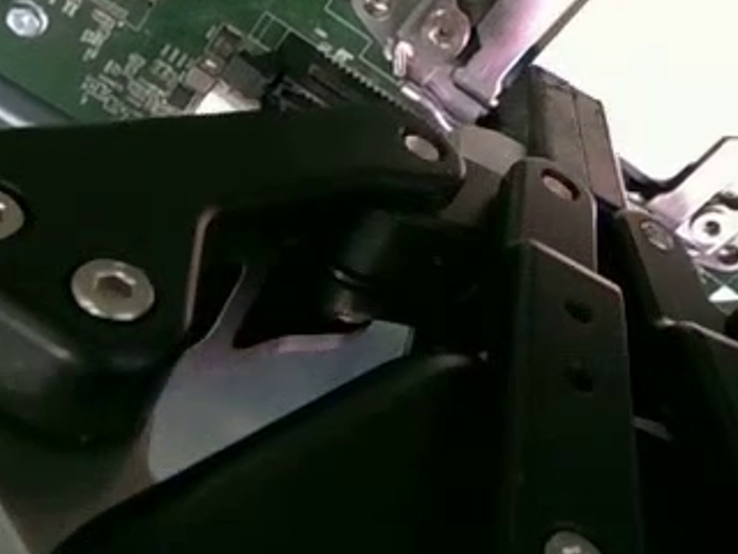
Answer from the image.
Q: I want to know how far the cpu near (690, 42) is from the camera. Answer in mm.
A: ~157 millimetres.
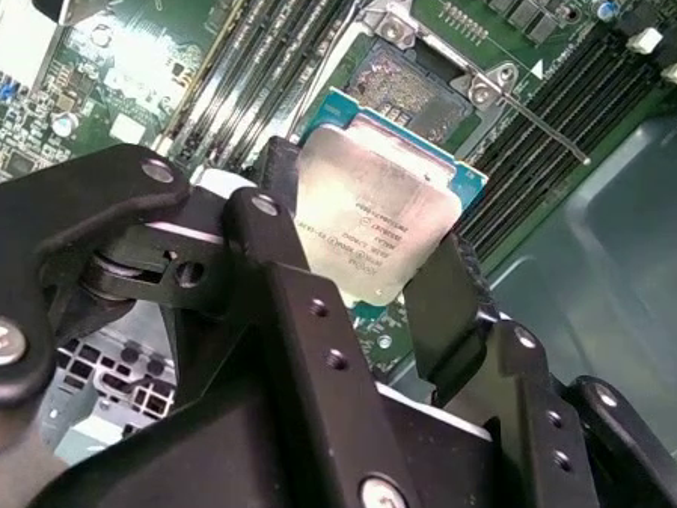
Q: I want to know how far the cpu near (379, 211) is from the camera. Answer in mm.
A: ~151 millimetres.
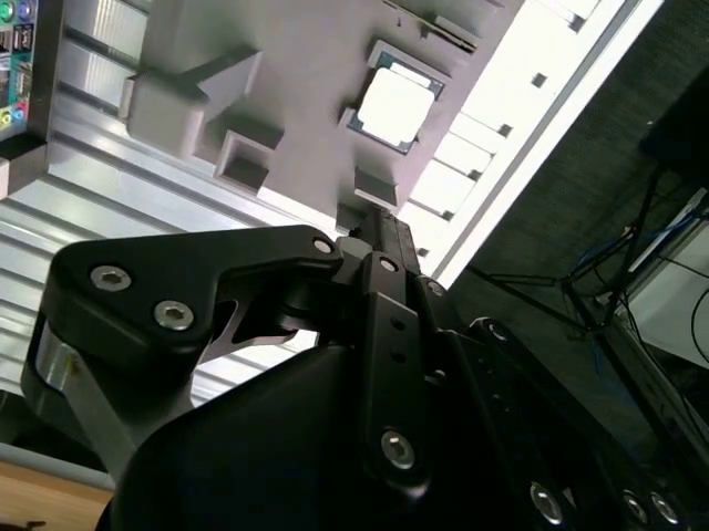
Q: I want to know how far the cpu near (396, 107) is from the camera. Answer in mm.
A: ~298 millimetres.
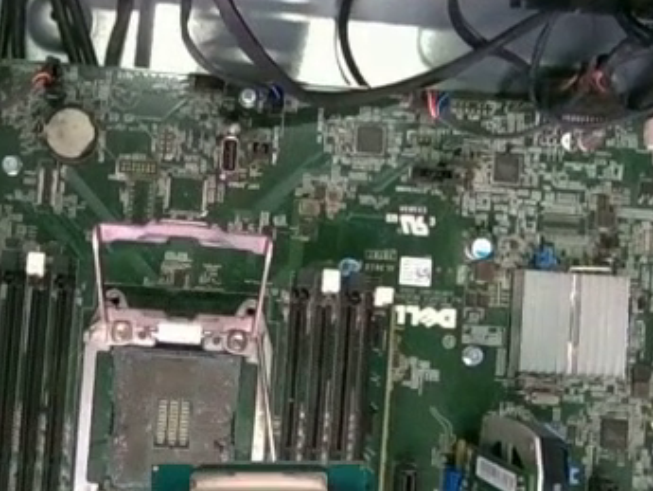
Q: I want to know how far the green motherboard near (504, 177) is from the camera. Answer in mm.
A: ~326 millimetres.
